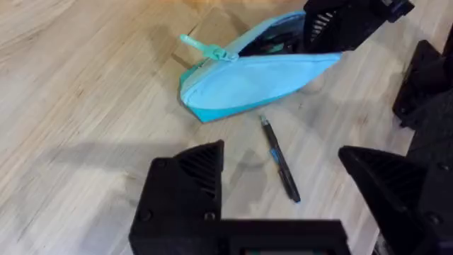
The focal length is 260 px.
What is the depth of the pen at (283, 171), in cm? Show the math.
True size: about 14.0 cm
Edges: (261, 116), (296, 202)
Size in pixels = sqrt((296 - 261)^2 + (202 - 116)^2) = 93 px
Distance from the camera = focal length * true size / size in pixels = 260 * 14.0 / 93 = 39.1 cm
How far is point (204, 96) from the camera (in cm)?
32.5
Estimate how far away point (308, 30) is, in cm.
35.7
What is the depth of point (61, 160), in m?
0.306
